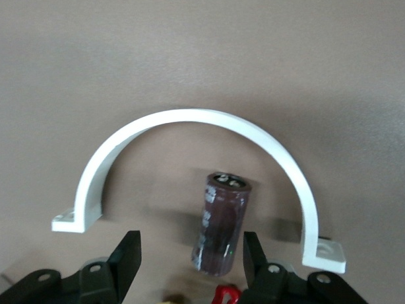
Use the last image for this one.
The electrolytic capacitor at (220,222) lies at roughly 15cm from the camera.
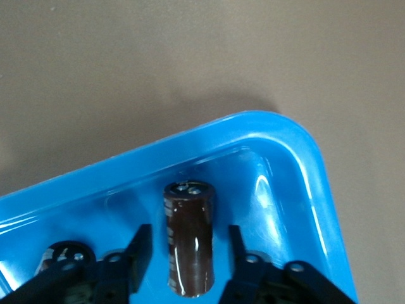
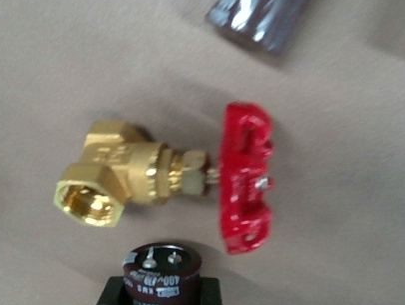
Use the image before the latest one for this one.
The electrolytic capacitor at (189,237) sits 13cm from the camera.
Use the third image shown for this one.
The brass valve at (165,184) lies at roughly 13cm from the camera.
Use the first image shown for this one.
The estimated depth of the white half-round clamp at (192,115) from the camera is 15cm.
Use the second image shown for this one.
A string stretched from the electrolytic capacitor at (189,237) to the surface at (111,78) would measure 10cm.
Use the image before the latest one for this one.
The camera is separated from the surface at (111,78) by 14cm.
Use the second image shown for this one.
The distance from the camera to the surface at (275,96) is 14cm.
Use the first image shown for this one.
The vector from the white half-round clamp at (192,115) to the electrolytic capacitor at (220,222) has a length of 7cm.
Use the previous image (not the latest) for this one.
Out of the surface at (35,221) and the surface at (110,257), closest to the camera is the surface at (110,257).
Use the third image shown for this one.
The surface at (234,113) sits 12cm from the camera.
